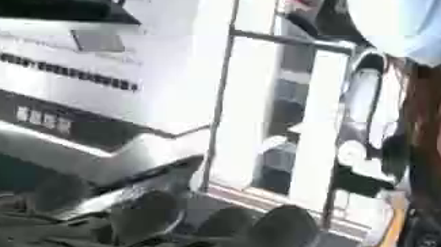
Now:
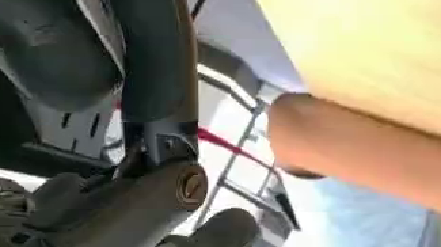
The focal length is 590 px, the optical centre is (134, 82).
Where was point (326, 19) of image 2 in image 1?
out of view
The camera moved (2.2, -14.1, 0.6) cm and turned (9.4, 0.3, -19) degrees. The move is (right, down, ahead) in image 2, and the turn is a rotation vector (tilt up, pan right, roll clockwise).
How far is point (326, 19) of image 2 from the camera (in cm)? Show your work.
Same point in image 1: out of view, so can't triangulate
Depth by eye ~ 35.3 cm
